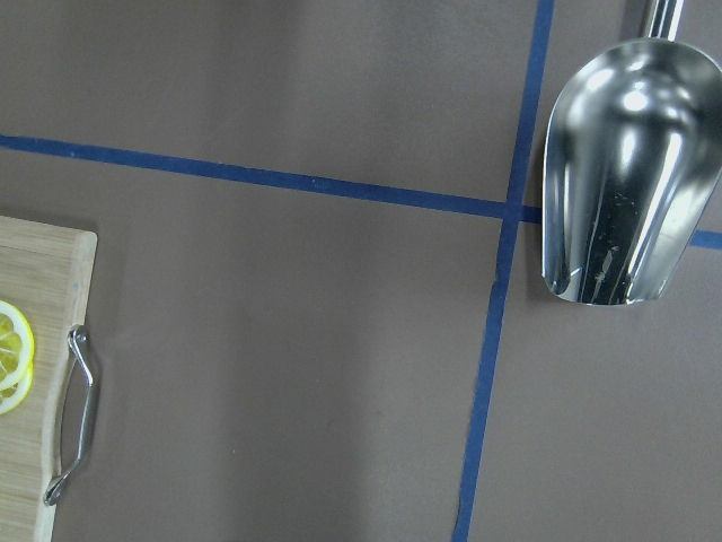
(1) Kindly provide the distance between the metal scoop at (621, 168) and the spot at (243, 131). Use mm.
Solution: 227 millimetres.
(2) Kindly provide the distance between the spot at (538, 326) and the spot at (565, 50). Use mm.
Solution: 171 millimetres.
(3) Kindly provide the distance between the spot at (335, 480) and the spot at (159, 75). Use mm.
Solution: 286 millimetres.
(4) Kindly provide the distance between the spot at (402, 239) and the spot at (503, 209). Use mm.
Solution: 66 millimetres.
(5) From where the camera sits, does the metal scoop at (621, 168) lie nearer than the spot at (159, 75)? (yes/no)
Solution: Yes.
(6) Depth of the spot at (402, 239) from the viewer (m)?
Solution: 0.330 metres.
